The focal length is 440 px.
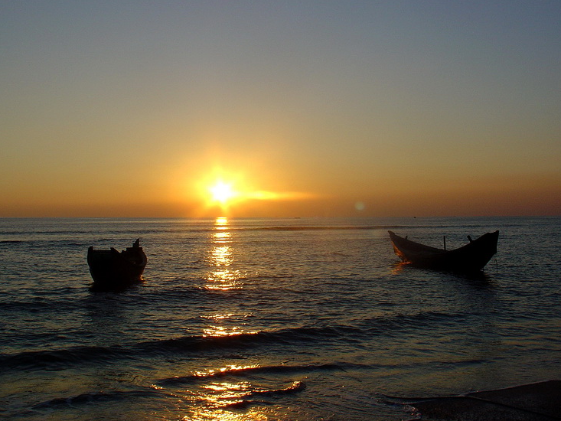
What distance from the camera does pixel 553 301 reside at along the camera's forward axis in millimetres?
19039

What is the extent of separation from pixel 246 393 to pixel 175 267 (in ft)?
89.2

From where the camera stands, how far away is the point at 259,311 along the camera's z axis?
1741cm

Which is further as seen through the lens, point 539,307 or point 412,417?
point 539,307

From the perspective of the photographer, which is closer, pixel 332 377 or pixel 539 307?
pixel 332 377

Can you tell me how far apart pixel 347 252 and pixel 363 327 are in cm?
3328

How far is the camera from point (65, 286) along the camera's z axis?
2434cm

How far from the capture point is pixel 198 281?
27005 millimetres

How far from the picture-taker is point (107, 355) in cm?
1182

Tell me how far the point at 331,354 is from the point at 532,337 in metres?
6.07

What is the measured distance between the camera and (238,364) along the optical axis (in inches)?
427

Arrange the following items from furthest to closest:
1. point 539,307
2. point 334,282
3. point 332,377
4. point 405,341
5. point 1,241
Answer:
point 1,241
point 334,282
point 539,307
point 405,341
point 332,377

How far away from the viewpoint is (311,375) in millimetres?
9896

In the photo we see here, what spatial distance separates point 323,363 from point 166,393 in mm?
3840

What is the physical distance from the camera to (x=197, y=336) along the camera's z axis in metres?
13.5

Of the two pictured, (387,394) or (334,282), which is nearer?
(387,394)

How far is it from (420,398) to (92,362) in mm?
7974

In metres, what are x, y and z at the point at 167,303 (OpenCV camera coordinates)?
(-5.05, 4.19, 19.86)

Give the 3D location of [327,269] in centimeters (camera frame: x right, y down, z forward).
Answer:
(343, 426, 3212)

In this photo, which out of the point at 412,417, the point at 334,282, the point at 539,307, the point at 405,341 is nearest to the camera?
the point at 412,417

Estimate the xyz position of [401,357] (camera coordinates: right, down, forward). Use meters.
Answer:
(3.02, 3.69, 11.11)

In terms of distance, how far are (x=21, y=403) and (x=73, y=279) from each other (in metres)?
20.6

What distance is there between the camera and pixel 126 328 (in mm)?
14961
